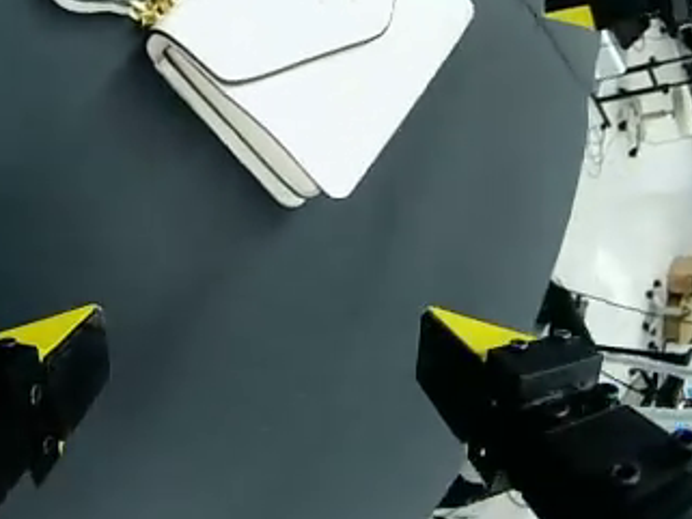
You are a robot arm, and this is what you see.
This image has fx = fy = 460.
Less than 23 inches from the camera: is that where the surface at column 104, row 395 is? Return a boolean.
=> True
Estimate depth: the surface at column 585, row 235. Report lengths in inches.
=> 83
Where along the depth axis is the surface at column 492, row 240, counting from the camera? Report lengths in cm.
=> 41
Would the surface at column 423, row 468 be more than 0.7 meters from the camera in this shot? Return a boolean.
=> False
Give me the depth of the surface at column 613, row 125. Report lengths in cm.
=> 234
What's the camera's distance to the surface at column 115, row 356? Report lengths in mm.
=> 239
